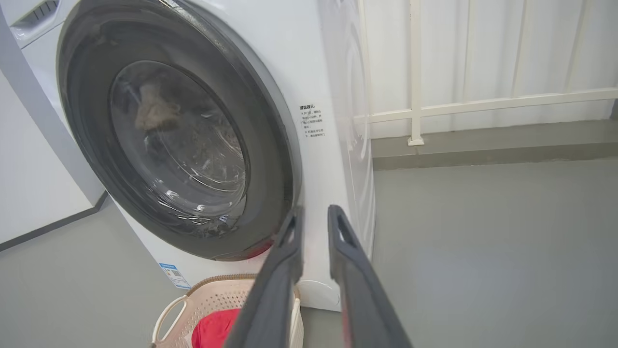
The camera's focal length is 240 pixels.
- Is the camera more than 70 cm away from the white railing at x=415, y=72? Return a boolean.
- True
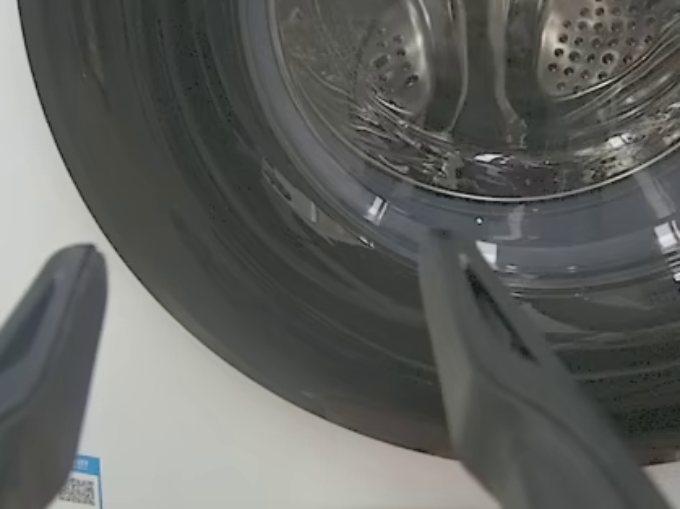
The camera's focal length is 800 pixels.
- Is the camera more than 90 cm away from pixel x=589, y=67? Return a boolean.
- False
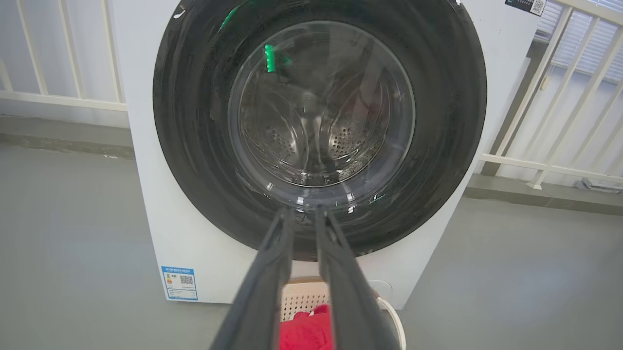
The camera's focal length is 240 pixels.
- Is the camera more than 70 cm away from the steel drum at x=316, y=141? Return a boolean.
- False
